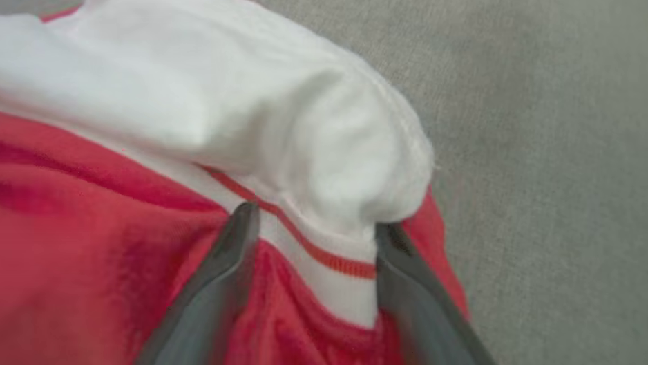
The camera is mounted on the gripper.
What distance separates the spot at pixel (582, 158) from the camera? Measure in centimeters. 17.8 cm
Is the spot at pixel (621, 73) or is the spot at pixel (407, 298) the farther one from the camera? the spot at pixel (621, 73)
How far from the camera would you say the spot at pixel (525, 120) is? Measure in centimeters. 18.4 cm
As seen in the photo, which lies farther from the camera: the spot at pixel (456, 176) or the spot at pixel (630, 119)? the spot at pixel (630, 119)
